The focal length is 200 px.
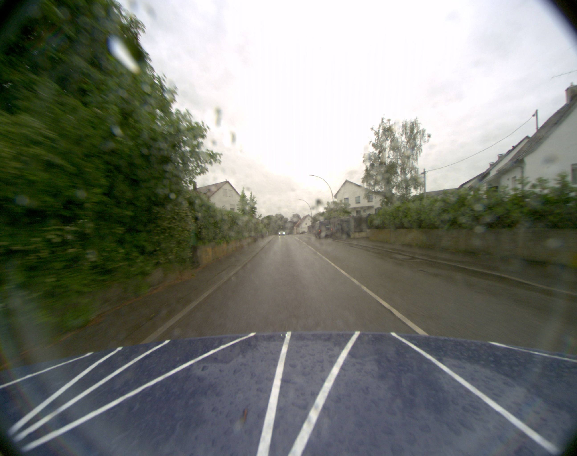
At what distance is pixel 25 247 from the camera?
9.12ft

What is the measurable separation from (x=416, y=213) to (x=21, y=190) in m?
14.4

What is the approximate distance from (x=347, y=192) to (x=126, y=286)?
41234 millimetres

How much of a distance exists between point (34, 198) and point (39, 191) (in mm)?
138

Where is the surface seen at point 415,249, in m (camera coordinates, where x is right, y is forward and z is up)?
(7.26, 11.69, -1.13)

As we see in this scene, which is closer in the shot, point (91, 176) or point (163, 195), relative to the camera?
point (91, 176)

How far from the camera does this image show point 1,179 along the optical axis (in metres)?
2.16

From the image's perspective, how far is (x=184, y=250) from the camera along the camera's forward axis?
6.48 metres

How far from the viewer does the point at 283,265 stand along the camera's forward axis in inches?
361

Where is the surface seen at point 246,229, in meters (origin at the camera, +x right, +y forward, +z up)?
(-3.81, 17.84, 0.03)

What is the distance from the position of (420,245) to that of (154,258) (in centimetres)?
1269

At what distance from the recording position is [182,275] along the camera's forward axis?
6.41 metres

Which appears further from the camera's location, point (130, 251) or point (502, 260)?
point (502, 260)

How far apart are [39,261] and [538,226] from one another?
11739 millimetres

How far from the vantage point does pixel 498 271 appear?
630 centimetres

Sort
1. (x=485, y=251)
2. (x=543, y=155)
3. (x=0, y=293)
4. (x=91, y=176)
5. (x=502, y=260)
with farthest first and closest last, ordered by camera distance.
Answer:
(x=543, y=155) → (x=485, y=251) → (x=502, y=260) → (x=91, y=176) → (x=0, y=293)

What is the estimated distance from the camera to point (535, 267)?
6.19 metres

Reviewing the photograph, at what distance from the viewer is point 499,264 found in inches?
278

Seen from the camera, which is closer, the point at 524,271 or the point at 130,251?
the point at 130,251

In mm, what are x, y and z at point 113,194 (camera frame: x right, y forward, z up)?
(-3516, 4036, 702)

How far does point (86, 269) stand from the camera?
3467mm

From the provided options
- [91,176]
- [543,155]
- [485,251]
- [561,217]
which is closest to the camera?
[91,176]

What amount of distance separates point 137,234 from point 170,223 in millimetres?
878
